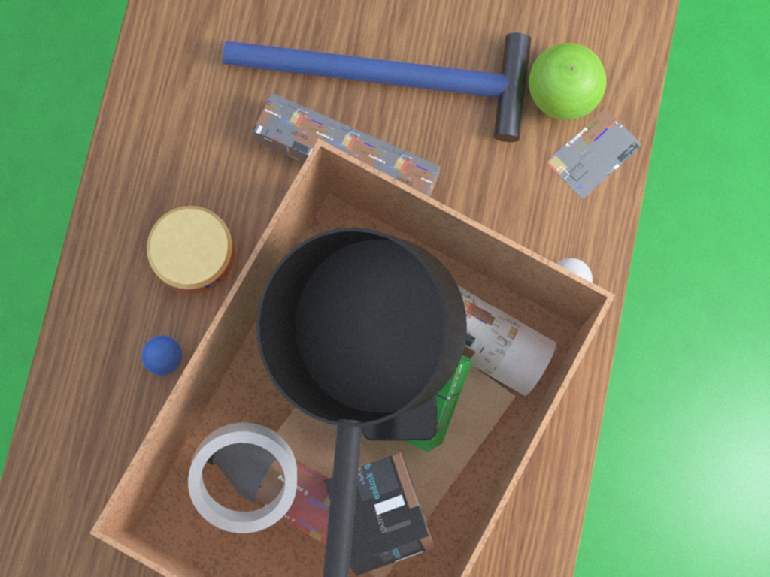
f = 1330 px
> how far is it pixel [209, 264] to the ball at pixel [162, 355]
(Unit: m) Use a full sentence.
The ball at pixel [162, 355] lies at a distance from pixel [209, 264] of about 0.10m.
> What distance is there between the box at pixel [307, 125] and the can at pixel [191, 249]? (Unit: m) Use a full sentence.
Between the box at pixel [307, 125] and the can at pixel [191, 249], the distance is 0.17m.
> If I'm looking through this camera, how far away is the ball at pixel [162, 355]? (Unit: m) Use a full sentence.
Along the camera's viewing axis, the ball at pixel [162, 355] is 1.30m out.
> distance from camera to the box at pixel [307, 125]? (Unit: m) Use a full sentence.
Seen from the camera, the box at pixel [307, 125] lies at a depth of 1.34m.
